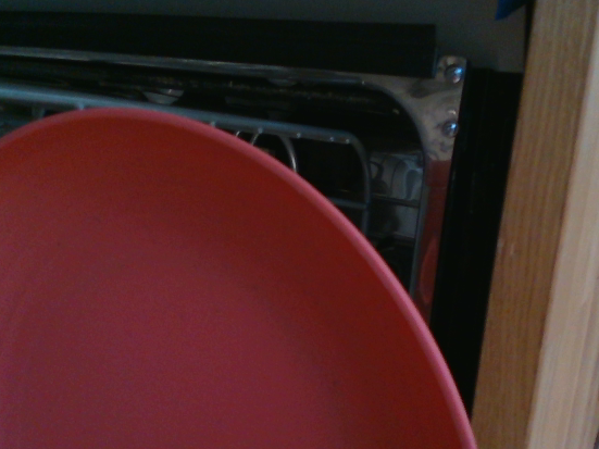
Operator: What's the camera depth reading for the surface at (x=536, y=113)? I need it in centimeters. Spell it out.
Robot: Twenty-seven centimetres
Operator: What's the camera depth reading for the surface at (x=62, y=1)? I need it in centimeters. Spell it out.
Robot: Forty-four centimetres
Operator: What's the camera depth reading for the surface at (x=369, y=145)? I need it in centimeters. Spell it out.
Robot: Thirty-seven centimetres
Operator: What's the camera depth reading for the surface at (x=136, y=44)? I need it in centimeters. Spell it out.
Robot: Forty-two centimetres
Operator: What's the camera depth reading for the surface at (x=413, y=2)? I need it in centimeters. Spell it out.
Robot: Thirty-three centimetres
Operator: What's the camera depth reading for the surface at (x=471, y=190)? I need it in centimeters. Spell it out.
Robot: Thirty-two centimetres
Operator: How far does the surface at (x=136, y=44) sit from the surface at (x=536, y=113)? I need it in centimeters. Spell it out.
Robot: Twenty-six centimetres
